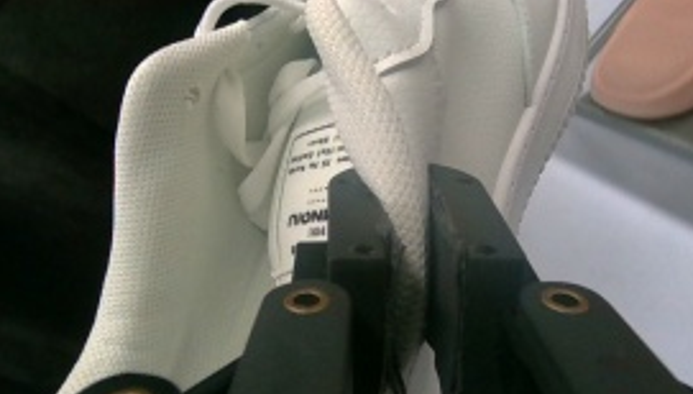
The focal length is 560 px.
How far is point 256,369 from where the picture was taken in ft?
0.199

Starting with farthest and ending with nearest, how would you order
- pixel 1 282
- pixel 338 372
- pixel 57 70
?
1. pixel 1 282
2. pixel 57 70
3. pixel 338 372

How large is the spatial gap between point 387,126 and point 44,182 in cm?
131.4

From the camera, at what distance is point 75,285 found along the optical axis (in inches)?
54.59

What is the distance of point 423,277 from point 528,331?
2.9 cm

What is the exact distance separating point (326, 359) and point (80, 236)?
1.413 m

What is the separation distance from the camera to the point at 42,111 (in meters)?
1.162

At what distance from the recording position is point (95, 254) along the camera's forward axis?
1.365 m

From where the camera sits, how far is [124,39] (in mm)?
1184

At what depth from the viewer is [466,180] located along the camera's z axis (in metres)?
0.103

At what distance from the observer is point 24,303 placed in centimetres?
135.5

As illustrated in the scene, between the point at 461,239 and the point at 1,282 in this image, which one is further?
the point at 1,282

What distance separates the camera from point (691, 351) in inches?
11.94

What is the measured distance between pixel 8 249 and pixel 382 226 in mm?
1416

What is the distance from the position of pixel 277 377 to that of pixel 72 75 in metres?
1.268

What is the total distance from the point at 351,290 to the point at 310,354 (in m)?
0.018

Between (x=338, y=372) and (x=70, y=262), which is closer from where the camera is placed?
(x=338, y=372)

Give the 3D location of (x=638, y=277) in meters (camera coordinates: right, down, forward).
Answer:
(0.180, 0.050, 0.342)

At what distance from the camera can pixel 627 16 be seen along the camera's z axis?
0.405m

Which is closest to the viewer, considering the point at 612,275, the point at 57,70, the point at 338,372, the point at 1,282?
the point at 338,372

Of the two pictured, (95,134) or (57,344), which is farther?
(57,344)

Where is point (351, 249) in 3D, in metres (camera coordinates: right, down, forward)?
(0.001, 0.008, 0.081)

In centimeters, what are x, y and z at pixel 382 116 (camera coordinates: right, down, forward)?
(0.7, -1.5, 10.1)
